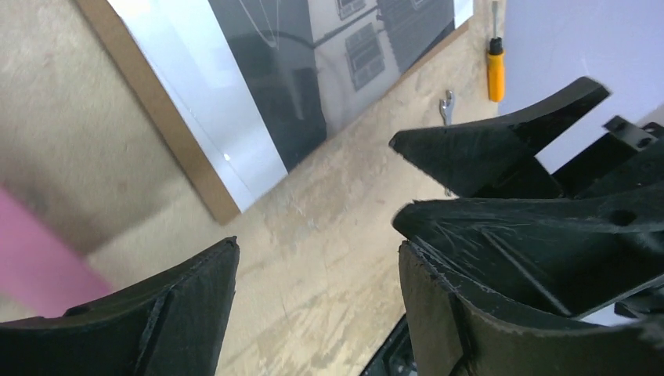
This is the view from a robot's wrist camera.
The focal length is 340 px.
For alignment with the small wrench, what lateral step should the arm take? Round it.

right 12 cm

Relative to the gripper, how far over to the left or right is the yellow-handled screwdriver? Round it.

right 19 cm

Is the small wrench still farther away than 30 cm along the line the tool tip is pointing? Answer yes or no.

no

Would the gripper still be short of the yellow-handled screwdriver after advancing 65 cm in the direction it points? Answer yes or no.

no

